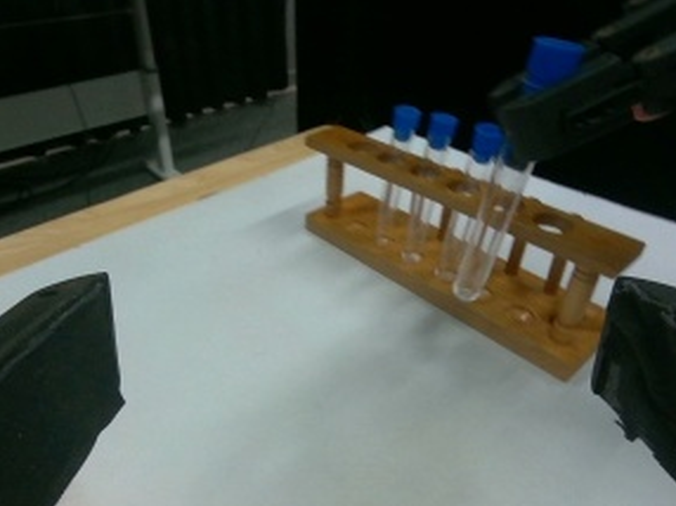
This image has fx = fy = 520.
- Would you say the blue-capped tube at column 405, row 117 is farther from the viewer than the blue cap at column 556, row 55, or closer to the viewer?
- farther
- Relative to the photo, should the wooden rack at column 537, row 315 be pushed down or up so it arrives at the blue cap at column 556, row 55?
- up
- If the gripper picked up the wooden rack at column 537, row 315, would it bring it closer to the camera or farther from the camera to place it at the blue cap at column 556, row 55?
- closer
- Is the blue cap at column 556, row 55 too wide for fingers limited to a 34 mm opening? Yes or no?
- no
